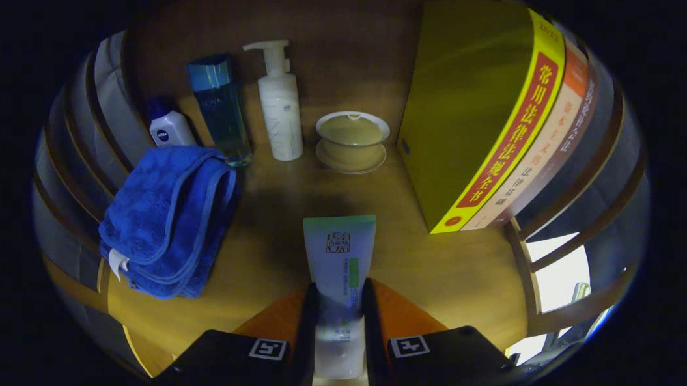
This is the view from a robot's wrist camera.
Question: How distant is the point at (238, 135) from the folded blue towel near (168, 219)? In inches, please.
Answer: 6.2

Question: Tell me how much more distant the tall blue bottle near (221, 112) is than the folded blue towel near (168, 219). In inches, please.
Answer: 2.6

Question: Depth estimate for the point at (238, 135), please. In inches, please.
Answer: 9.7

Question: The saucer near (352, 170) and the white pump bottle near (279, 105): which one is nearer to the camera?
Answer: white pump bottle

Question: camera distance: the wooden countertop near (439, 271) less than the point at (303, 176)? Reply YES or NO.
Answer: YES

Question: Of the two, the point at (413, 260) and the point at (296, 137), which is closest to the camera?
Answer: point at (413, 260)

